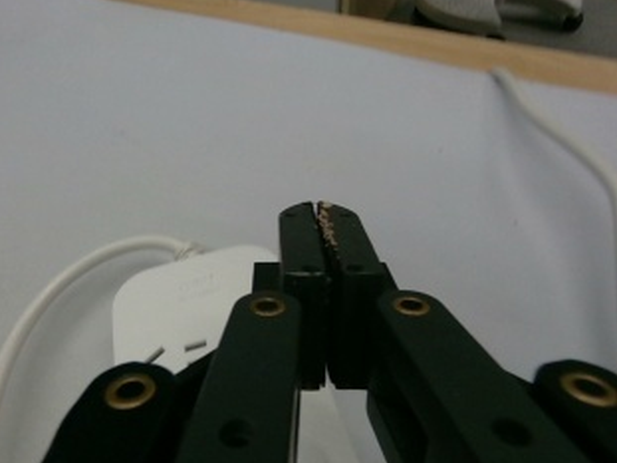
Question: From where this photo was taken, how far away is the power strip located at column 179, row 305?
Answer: Approx. 0.156 m

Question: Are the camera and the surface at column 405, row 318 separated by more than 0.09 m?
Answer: No

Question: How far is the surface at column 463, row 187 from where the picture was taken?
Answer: Approx. 0.246 m

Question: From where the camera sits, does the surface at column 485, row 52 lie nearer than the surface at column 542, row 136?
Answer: No

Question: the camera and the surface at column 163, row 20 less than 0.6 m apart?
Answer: Yes

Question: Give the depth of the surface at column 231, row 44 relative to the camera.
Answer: Approx. 0.380 m

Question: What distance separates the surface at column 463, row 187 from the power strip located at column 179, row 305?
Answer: Approx. 0.169 m

